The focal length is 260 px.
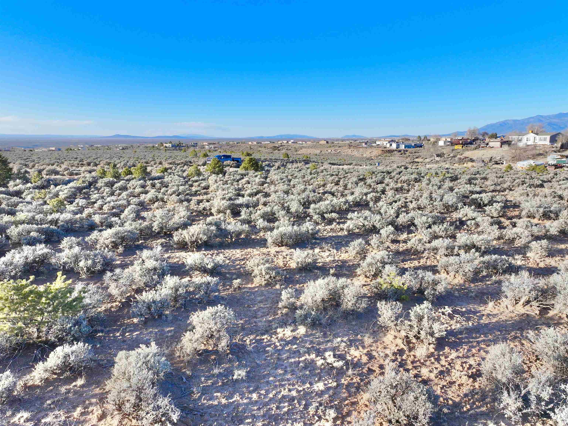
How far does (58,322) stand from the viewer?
14.1 feet

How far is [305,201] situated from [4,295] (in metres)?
11.5

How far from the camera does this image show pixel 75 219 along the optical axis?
10.2m

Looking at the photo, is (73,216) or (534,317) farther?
(73,216)

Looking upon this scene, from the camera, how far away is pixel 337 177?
2361 cm

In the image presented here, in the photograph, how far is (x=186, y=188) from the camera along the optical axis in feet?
55.5

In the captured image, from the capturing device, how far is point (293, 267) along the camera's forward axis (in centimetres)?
720

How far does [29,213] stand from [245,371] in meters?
11.6

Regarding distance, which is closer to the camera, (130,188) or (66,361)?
(66,361)

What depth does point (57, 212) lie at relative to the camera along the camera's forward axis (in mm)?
11399

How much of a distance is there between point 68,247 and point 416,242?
410 inches

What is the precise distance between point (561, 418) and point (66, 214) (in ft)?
46.1

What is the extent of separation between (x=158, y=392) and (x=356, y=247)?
5896 millimetres

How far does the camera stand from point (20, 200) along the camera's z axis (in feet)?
43.0

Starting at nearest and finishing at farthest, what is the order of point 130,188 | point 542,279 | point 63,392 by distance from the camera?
point 63,392 < point 542,279 < point 130,188

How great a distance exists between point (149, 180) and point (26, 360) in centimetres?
1897

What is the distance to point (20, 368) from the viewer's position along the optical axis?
3.82m

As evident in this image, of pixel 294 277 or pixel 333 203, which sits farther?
pixel 333 203

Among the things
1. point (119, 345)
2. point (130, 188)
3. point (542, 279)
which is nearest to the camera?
point (119, 345)

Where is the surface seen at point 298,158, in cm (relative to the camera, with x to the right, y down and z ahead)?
(277, -1026, 4985)

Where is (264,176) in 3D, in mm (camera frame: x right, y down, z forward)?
(-1791, -3357, 24218)

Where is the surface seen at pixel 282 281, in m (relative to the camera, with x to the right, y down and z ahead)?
(-0.03, 1.67, 6.43)

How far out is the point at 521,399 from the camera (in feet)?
11.0
